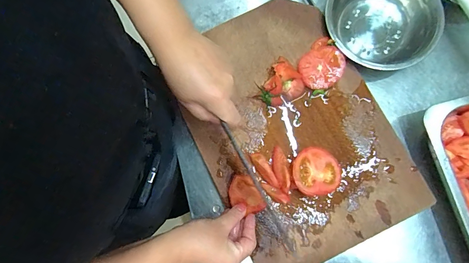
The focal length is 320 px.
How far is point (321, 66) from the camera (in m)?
0.491
